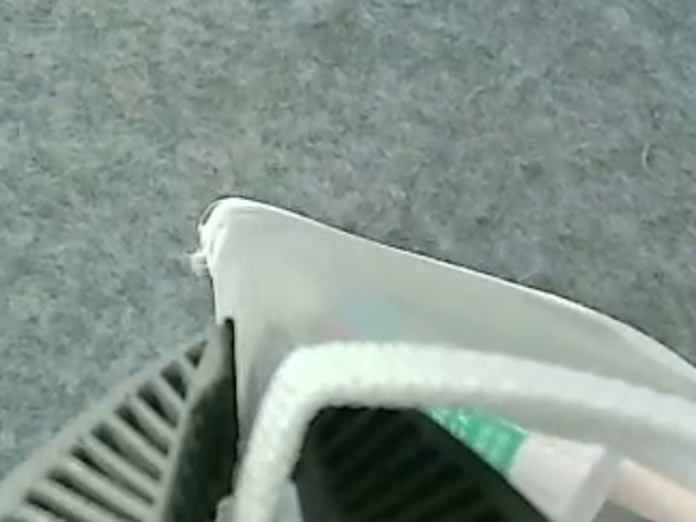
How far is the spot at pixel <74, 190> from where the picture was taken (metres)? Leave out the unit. 0.285
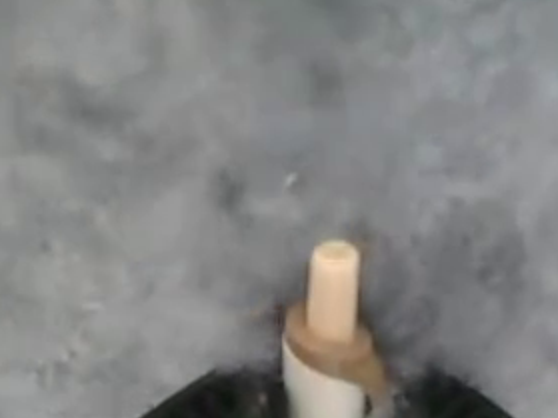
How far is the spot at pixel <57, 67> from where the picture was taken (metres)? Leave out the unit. 0.096
